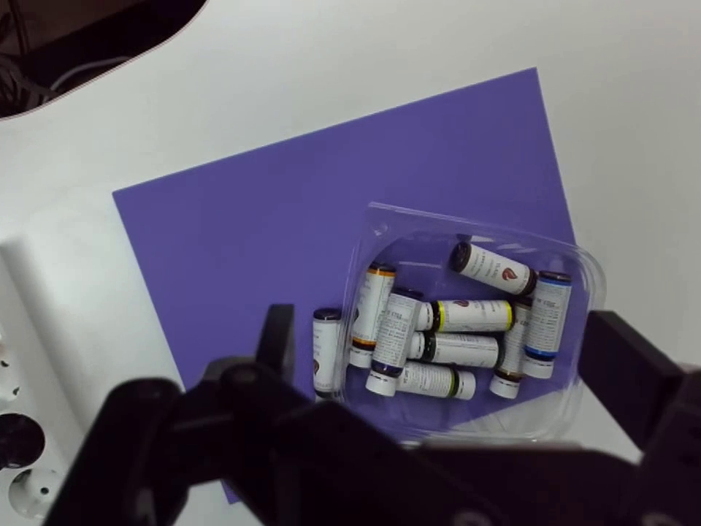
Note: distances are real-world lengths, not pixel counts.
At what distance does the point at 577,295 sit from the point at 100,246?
365mm

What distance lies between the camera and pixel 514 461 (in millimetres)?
94

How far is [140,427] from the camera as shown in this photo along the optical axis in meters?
0.096

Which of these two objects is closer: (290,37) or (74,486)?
(74,486)

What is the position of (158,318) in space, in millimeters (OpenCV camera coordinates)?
(-142, 41, 393)

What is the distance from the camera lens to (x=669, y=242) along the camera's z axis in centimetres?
44.9

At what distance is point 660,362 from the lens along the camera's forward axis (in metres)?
0.129

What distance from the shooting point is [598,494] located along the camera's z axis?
8.6 cm

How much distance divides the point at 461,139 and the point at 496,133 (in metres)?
0.028

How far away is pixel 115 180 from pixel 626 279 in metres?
0.407

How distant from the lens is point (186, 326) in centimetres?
39.8

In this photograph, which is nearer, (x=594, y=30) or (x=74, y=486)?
(x=74, y=486)

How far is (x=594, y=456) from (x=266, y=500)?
0.062 m

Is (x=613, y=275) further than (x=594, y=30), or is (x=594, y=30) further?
(x=613, y=275)

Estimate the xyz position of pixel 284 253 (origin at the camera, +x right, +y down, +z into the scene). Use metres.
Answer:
(-0.050, -0.007, 0.400)

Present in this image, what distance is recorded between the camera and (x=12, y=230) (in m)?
0.369

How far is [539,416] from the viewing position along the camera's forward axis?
446 millimetres
